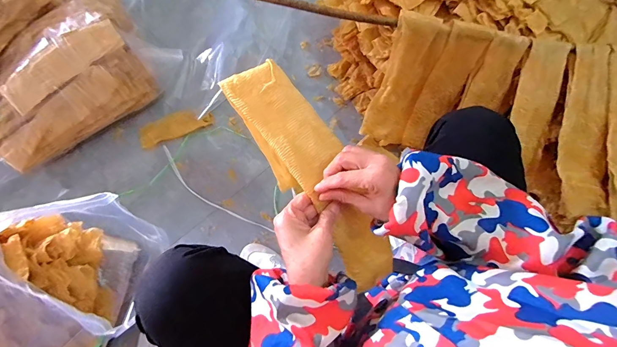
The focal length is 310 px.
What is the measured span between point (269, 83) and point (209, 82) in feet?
1.670

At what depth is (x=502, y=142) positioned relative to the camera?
0.448m

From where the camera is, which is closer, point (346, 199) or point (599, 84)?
point (346, 199)

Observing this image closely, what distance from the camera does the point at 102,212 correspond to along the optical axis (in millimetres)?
613

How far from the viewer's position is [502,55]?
0.607m

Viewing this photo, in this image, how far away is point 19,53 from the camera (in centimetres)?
70.0

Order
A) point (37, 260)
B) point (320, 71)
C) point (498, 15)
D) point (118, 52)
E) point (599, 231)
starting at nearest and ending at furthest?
point (599, 231)
point (37, 260)
point (498, 15)
point (118, 52)
point (320, 71)

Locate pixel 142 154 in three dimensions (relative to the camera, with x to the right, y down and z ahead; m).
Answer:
(-0.447, -0.051, 0.838)

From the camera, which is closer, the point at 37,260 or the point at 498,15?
the point at 37,260

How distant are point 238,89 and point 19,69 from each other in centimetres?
61.4

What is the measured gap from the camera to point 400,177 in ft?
1.082

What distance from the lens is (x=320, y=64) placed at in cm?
93.0

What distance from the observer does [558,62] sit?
594 mm

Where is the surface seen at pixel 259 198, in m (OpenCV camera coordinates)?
(-0.127, 0.065, 0.808)

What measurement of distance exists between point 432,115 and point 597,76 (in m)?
0.294

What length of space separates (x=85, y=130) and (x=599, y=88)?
108.8 centimetres

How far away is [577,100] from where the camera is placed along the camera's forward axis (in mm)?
578

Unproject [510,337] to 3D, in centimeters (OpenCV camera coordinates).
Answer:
(14.3, 11.6, 22.1)

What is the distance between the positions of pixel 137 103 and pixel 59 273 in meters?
0.424

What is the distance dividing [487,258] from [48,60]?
891 mm

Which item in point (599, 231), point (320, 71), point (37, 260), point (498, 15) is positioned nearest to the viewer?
point (599, 231)

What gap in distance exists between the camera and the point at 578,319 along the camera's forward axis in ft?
0.747

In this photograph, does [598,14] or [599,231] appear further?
[598,14]
